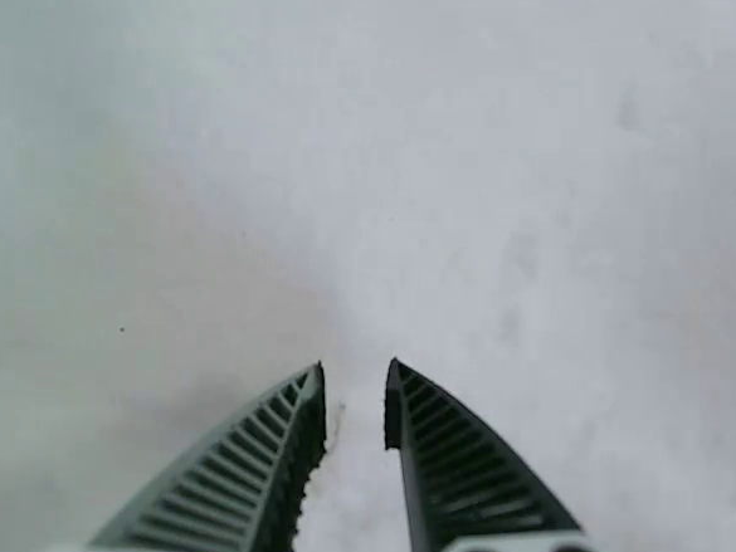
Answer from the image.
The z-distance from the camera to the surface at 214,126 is 0.172 m.
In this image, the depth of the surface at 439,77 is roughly 0.179 m.
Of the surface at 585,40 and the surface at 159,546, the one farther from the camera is the surface at 585,40.
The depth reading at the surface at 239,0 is 0.179 m.
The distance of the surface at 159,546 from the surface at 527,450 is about 0.112 m.
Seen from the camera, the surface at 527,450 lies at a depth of 0.162 m.
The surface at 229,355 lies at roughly 0.160 m from the camera.
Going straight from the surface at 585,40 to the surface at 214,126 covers 0.120 m.
